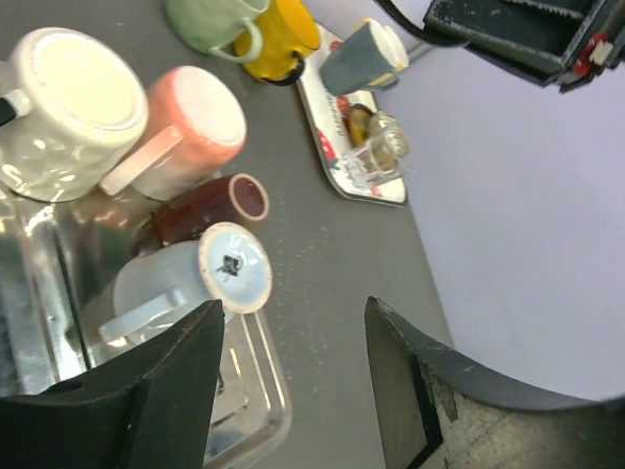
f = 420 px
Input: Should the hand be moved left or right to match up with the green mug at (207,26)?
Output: Left
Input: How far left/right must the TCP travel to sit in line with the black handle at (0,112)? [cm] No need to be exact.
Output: 16 cm to the left
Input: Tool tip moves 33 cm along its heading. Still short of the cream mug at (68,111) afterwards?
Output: No
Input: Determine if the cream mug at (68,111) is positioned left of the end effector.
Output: Yes
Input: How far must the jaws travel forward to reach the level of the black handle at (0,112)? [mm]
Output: Roughly 121 mm
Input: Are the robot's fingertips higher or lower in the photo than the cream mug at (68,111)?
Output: Lower
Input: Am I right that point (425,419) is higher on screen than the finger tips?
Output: No
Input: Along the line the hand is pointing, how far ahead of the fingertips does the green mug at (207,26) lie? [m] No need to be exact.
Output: Roughly 0.40 m
